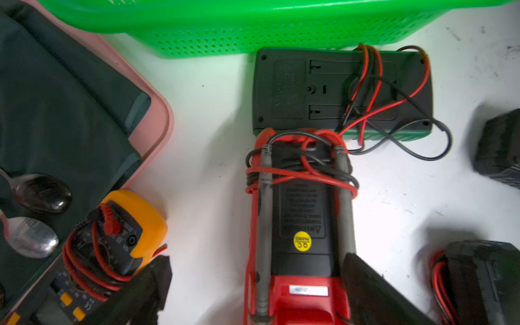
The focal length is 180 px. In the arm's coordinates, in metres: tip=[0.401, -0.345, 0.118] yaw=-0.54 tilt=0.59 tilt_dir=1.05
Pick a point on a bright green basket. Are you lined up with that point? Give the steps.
Bright green basket: at (280, 37)
Where the gripper would land: (257, 248)
Gap right in the picture: about 0.022 m
Gap up in the picture: about 0.166 m
Picture right, in the arm's axes = (cos(yaw), sin(yaw)) = (cos(-0.54), sin(-0.54)) = (0.858, -0.514)
Picture up, in the arm's axes = (-sin(yaw), cos(yaw)) = (0.514, 0.858)
Move = gap right * picture right + gap up * picture up = 0.022 * (0.858, -0.514) + 0.166 * (0.514, 0.858) = (0.104, 0.131) m
New position = tip + move = (0.401, -0.345) + (0.104, 0.131) = (0.505, -0.214) m
Length of the move = sqrt(0.104^2 + 0.131^2) = 0.167 m
Lined up (within 0.02 m)? 0.167 >= 0.02, so no
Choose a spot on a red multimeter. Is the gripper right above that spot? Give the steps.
Red multimeter: at (301, 214)
Where the gripper would land: (257, 248)
Gap right in the picture: about 0.030 m
Gap up in the picture: about 0.019 m
Picture right, in the arm's axes = (cos(yaw), sin(yaw)) = (cos(-0.54), sin(-0.54)) = (0.858, -0.514)
Picture up, in the arm's axes = (-sin(yaw), cos(yaw)) = (0.514, 0.858)
Move = gap right * picture right + gap up * picture up = 0.030 * (0.858, -0.514) + 0.019 * (0.514, 0.858) = (0.036, 0.001) m
New position = tip + move = (0.401, -0.345) + (0.036, 0.001) = (0.437, -0.344) m
Length of the move = sqrt(0.036^2 + 0.001^2) = 0.036 m
Lined up (within 0.02 m)? 0.036 >= 0.02, so no
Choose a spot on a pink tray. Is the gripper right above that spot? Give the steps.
Pink tray: at (162, 118)
Where the gripper would land: (257, 248)
Gap right in the picture: about -0.105 m
Gap up in the picture: about 0.105 m
Picture right, in the arm's axes = (cos(yaw), sin(yaw)) = (cos(-0.54), sin(-0.54)) = (0.858, -0.514)
Picture up, in the arm's axes = (-sin(yaw), cos(yaw)) = (0.514, 0.858)
Move = gap right * picture right + gap up * picture up = -0.105 * (0.858, -0.514) + 0.105 * (0.514, 0.858) = (-0.036, 0.144) m
New position = tip + move = (0.401, -0.345) + (-0.036, 0.144) = (0.365, -0.201) m
Length of the move = sqrt((-0.036)^2 + 0.144^2) = 0.148 m
Lined up (within 0.02 m)? 0.148 >= 0.02, so no
